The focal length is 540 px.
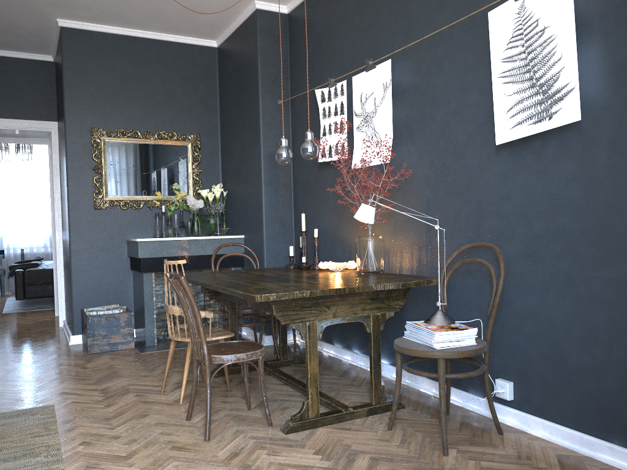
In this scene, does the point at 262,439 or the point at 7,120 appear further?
the point at 7,120

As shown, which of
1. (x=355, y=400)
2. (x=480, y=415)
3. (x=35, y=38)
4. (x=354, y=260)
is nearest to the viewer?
(x=480, y=415)

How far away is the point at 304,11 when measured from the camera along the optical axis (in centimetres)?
460

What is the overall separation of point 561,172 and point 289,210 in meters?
2.79

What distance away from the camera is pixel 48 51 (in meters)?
5.82

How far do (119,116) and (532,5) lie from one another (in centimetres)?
402

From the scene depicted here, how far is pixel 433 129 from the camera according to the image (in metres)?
3.20

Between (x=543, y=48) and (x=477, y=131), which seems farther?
(x=477, y=131)

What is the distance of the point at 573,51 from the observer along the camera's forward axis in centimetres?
227

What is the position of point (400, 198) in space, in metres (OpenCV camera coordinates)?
(0.56, -0.29, 3.51)

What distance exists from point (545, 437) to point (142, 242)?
11.6 ft

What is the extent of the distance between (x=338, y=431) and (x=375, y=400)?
331 mm

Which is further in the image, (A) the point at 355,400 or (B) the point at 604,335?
(A) the point at 355,400

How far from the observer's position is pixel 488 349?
261 centimetres

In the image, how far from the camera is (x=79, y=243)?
5.11 m

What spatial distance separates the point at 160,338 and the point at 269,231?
1.54 meters

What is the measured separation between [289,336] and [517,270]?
8.58 ft

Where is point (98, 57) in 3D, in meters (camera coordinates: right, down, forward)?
(-2.04, -1.77, 5.16)

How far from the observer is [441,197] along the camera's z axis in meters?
3.17

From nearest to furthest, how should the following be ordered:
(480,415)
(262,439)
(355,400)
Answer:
(262,439) < (480,415) < (355,400)

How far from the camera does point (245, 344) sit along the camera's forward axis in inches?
115

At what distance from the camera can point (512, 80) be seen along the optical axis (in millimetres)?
2559

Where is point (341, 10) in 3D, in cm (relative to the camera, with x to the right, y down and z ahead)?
(21, -175, 406)
